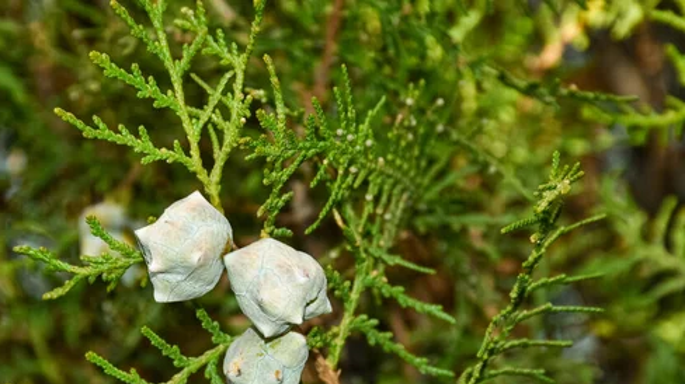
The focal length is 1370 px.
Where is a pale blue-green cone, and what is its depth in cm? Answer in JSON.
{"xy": [185, 248], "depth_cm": 20.5}
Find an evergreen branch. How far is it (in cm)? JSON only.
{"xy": [504, 316], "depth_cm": 22.1}
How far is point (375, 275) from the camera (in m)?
0.239
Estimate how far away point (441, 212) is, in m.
0.279
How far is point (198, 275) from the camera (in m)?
0.210
